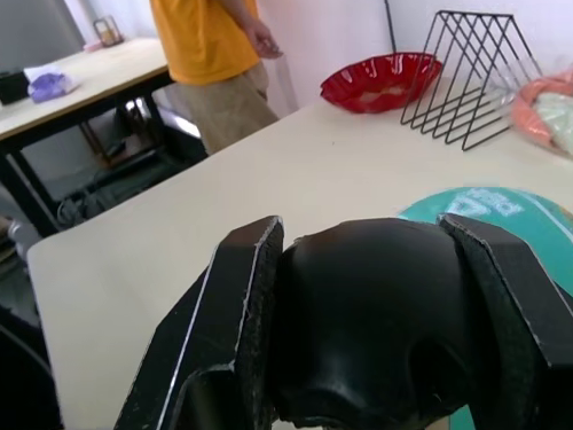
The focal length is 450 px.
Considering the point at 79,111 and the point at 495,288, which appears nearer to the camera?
the point at 495,288

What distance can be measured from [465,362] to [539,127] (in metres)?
0.610

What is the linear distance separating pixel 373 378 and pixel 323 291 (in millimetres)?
16

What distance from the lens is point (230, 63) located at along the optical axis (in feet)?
3.982

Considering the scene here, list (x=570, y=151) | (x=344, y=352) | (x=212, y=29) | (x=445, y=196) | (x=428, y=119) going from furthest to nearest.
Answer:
(x=212, y=29) → (x=428, y=119) → (x=570, y=151) → (x=445, y=196) → (x=344, y=352)

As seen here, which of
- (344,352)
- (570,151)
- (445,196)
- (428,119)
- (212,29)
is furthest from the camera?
(212,29)

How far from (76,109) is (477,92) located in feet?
3.782

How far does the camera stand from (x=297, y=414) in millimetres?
69

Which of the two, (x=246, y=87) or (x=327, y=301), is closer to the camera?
(x=327, y=301)

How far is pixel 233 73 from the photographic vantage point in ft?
4.001

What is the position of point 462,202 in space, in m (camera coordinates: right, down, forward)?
(0.117, -0.008, 0.293)

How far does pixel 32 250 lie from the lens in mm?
775

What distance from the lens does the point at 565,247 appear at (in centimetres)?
25.0

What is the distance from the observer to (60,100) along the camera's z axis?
145.3 centimetres

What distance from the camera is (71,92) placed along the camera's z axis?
5.033ft

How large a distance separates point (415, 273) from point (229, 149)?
0.840 m

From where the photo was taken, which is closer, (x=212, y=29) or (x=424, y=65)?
(x=424, y=65)

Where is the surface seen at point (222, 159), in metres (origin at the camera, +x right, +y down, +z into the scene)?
(-0.119, -0.103, 0.859)

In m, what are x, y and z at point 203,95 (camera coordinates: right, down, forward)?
(-0.233, -0.334, 1.273)

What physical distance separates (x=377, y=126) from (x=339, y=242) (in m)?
0.733

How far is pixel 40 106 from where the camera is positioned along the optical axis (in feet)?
4.801

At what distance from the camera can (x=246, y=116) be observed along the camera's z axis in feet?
4.261
